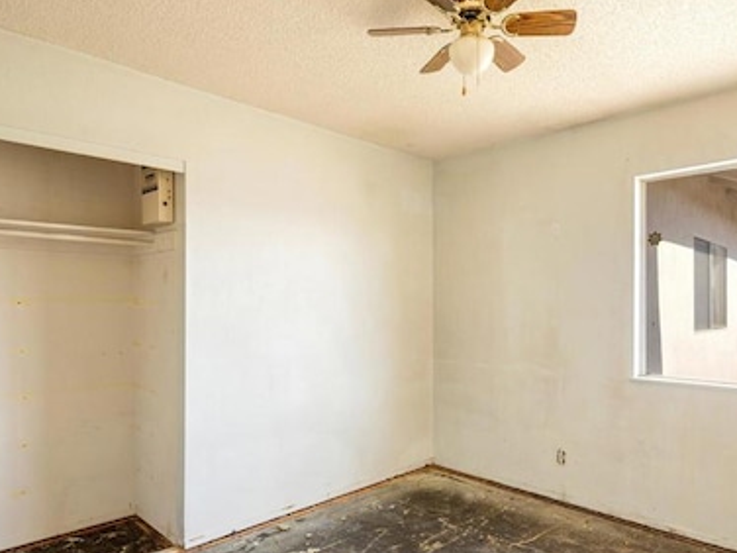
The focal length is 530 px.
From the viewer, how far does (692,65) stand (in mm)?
2555

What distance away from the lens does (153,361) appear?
348cm

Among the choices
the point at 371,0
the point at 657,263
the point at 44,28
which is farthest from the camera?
the point at 657,263

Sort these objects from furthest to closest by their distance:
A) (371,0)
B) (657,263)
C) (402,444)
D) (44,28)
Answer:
(402,444) → (657,263) → (44,28) → (371,0)

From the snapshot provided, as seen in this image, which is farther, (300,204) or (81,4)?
(300,204)

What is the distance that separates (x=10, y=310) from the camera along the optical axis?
3361 millimetres

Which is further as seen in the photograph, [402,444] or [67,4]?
[402,444]

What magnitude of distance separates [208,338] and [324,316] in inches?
33.2

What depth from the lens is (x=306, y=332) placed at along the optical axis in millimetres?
3719

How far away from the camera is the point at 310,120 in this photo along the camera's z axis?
3.70 metres

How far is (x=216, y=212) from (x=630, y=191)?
2.54 m

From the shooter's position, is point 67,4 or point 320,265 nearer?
point 67,4

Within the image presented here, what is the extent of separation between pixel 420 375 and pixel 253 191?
2002mm

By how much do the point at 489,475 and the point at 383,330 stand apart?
4.59 feet

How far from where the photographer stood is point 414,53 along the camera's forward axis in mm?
2626

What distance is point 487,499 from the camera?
3.65m

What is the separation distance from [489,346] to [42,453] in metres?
2.97

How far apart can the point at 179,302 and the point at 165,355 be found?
0.36m

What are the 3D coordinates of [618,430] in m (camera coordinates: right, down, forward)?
(1.62, 1.00, 3.21)

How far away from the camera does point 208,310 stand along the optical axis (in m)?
3.27

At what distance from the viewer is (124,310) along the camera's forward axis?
12.3 ft

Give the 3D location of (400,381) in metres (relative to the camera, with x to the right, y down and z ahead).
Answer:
(0.28, 0.86, 4.28)

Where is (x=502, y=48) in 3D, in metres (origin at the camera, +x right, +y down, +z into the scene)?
(0.55, -0.91, 2.13)
